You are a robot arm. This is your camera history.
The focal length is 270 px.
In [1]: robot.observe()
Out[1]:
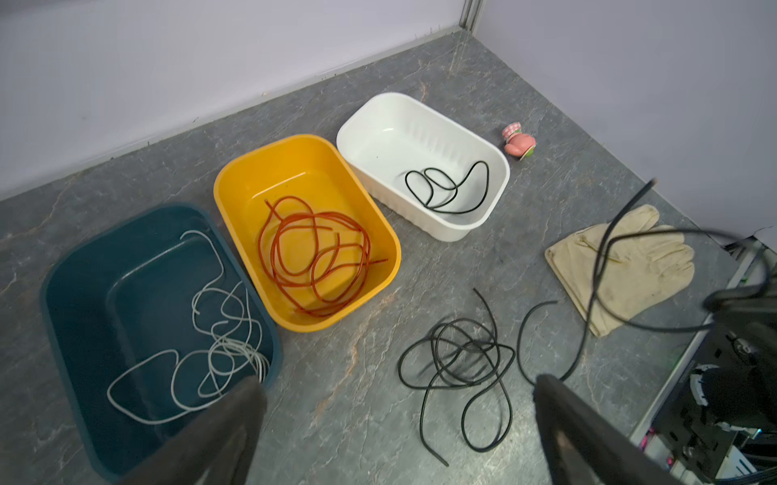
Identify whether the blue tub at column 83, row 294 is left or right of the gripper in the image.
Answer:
Left.
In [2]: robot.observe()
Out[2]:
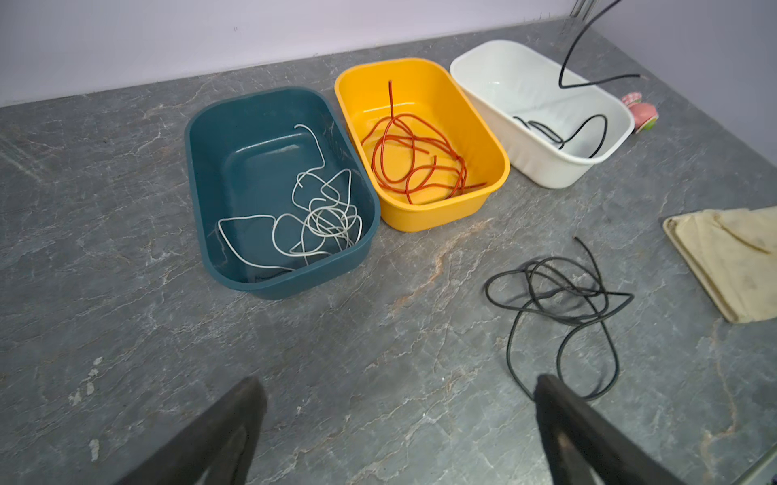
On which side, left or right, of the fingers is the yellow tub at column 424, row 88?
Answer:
Right.
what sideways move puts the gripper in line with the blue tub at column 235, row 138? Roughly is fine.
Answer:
Left by 8 in.
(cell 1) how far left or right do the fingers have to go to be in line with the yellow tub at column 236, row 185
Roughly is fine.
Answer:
Left by 8 in.
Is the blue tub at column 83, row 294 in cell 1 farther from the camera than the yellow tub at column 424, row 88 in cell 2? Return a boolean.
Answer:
False
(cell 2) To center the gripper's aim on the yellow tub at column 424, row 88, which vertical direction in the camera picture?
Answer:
Up.
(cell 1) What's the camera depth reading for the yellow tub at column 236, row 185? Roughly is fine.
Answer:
Around 15 in.
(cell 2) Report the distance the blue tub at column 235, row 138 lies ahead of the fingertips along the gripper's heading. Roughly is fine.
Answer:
Around 12 in.
